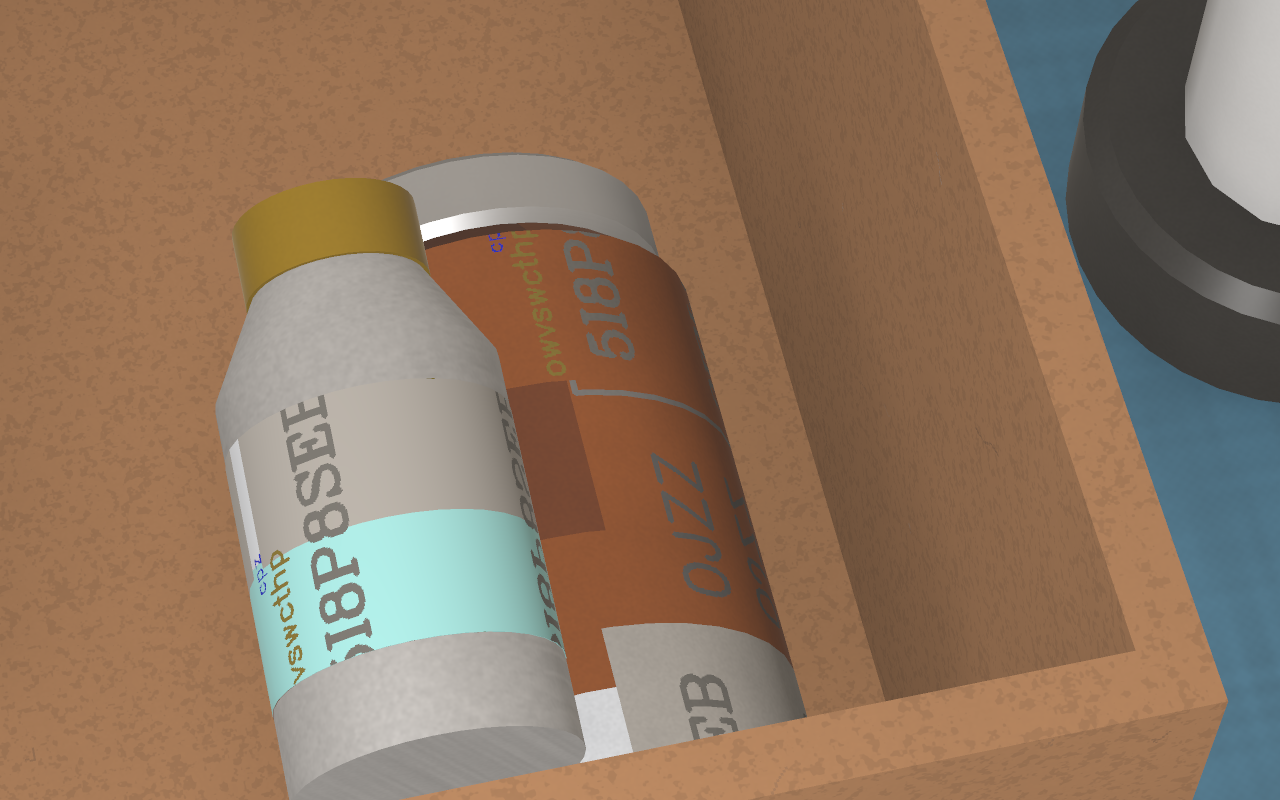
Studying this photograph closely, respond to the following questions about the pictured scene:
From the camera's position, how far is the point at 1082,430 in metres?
0.524

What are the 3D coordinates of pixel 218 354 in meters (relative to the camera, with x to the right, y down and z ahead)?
(-0.080, -0.009, 0.721)

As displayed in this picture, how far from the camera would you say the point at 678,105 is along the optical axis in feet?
2.470

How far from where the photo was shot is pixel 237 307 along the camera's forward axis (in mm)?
726

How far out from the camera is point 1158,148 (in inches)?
28.03

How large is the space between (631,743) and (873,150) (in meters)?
0.103

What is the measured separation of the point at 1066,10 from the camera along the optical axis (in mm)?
771

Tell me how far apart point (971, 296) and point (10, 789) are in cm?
21.4

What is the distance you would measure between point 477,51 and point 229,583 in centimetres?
12.8

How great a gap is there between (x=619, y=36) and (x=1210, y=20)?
0.130 metres

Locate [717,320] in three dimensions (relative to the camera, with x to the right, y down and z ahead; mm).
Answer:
(15, -15, 728)

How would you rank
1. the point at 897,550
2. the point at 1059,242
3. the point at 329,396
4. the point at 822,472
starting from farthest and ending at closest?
the point at 822,472
the point at 897,550
the point at 329,396
the point at 1059,242

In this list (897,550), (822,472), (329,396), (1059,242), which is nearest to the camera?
(1059,242)

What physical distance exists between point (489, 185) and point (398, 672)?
0.403 ft

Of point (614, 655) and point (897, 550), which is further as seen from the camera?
point (897, 550)

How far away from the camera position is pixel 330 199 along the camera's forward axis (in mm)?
597

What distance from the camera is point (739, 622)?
62.2 centimetres

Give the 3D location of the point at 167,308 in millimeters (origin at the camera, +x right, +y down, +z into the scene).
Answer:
(-90, -18, 726)

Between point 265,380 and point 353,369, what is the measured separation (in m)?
0.015

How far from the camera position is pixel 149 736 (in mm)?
680

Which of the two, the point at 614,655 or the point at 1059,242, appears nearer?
the point at 1059,242

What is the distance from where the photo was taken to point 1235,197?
705 millimetres
